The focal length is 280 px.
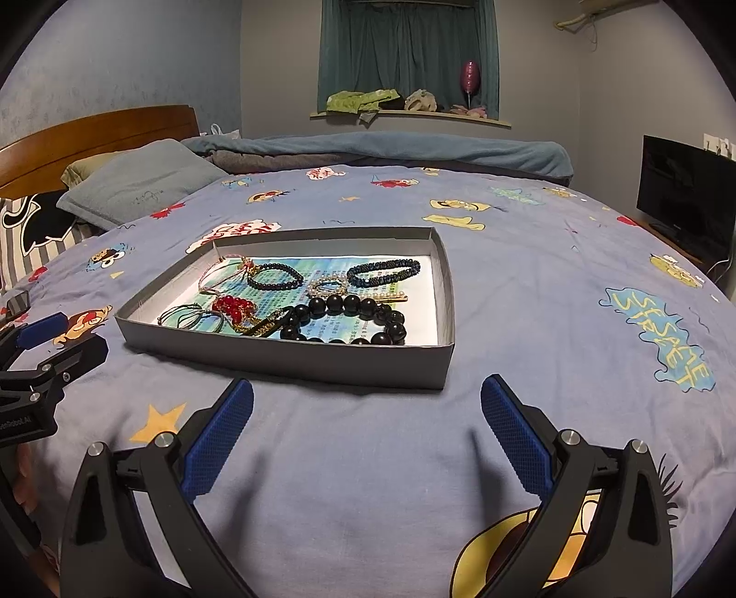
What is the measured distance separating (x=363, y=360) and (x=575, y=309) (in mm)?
207

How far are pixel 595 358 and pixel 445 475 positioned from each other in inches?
5.87

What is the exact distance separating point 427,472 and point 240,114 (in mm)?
2714

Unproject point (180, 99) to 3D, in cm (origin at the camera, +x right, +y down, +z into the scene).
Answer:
(-119.5, -131.9, 118.5)

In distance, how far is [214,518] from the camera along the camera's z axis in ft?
0.311

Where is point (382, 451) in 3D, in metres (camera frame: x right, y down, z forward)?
(0.009, 0.073, 0.126)

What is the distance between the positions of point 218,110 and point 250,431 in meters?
2.384

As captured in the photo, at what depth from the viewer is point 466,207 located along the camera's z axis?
0.515 metres

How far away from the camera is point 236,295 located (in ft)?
0.899

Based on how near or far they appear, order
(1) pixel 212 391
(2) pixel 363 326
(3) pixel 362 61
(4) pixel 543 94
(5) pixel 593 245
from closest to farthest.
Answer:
(1) pixel 212 391
(2) pixel 363 326
(5) pixel 593 245
(4) pixel 543 94
(3) pixel 362 61

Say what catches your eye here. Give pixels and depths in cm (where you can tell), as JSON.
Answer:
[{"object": "shallow grey tray", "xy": [294, 360], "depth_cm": 16.1}, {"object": "wooden headboard", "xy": [100, 133]}, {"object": "dark bead bracelet", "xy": [274, 276]}, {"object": "large black bead bracelet", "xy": [349, 318]}]

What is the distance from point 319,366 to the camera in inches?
6.28

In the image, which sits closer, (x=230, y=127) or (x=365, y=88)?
(x=230, y=127)

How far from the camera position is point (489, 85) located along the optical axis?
1.608 metres

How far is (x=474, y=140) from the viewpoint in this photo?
1.009 m

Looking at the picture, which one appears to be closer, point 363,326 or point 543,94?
point 363,326

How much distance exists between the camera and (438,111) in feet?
6.525

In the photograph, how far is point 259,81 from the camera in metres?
1.750
